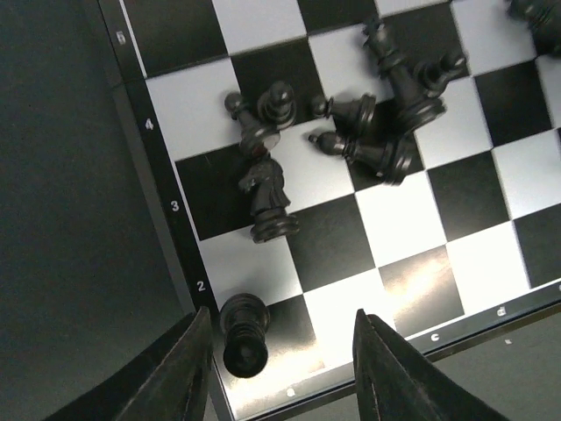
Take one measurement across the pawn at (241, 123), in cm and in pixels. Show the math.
Actual size ~ 2.2 cm
Edges: (225, 107), (268, 150)
Apparent size = sqrt((268 - 225)**2 + (150 - 107)**2) = 61 px
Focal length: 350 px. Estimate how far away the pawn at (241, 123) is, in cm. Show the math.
Depth = focal length * actual size / apparent size = 350 * 2.2 / 61 = 12.6 cm
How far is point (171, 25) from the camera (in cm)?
12.8
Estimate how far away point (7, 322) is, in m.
0.136
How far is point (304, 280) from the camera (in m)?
0.135
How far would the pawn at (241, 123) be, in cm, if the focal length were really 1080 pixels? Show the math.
Depth = focal length * actual size / apparent size = 1080 * 2.2 / 61 = 39.0 cm
